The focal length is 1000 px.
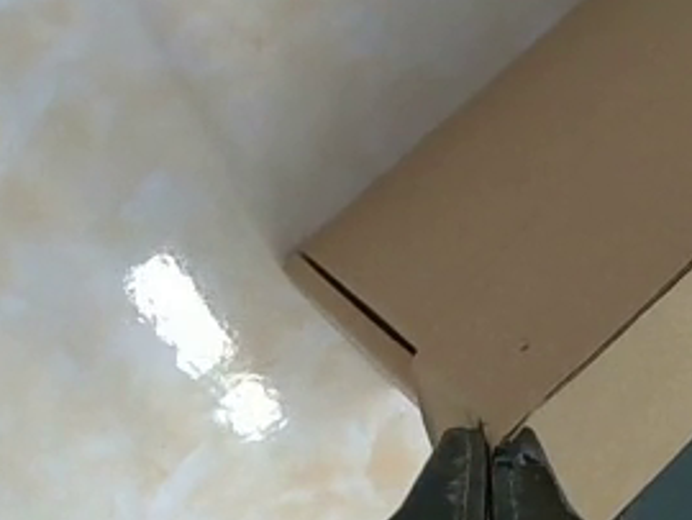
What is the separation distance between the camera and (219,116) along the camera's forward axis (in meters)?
0.246

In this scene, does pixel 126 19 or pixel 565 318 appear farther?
pixel 126 19

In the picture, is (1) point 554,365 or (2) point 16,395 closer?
(1) point 554,365

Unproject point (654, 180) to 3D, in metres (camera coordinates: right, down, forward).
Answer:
(0.053, -0.014, 0.168)

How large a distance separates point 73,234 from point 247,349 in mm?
51

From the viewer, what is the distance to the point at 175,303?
254mm

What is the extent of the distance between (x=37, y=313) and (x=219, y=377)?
0.046 m

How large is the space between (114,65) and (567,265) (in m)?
0.122

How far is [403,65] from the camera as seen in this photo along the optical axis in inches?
10.09

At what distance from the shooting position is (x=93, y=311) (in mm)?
248

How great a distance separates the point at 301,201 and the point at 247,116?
0.081 feet

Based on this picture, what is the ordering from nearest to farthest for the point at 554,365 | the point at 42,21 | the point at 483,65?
1. the point at 554,365
2. the point at 42,21
3. the point at 483,65

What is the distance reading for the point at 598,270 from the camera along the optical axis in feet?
0.520

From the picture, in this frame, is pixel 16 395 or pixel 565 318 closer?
pixel 565 318

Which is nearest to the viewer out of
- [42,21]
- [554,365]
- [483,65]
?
[554,365]

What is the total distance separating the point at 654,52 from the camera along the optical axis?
0.210 metres

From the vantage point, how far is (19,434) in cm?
25.0

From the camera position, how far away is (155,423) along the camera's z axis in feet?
0.851

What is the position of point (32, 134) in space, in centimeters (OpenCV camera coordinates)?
(-6.8, -2.7, 23.5)

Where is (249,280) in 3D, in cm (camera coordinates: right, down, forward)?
(-2.3, 0.5, 25.8)

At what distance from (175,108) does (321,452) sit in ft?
0.325

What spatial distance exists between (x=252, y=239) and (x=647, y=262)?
12.6 cm

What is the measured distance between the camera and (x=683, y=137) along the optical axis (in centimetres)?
17.3
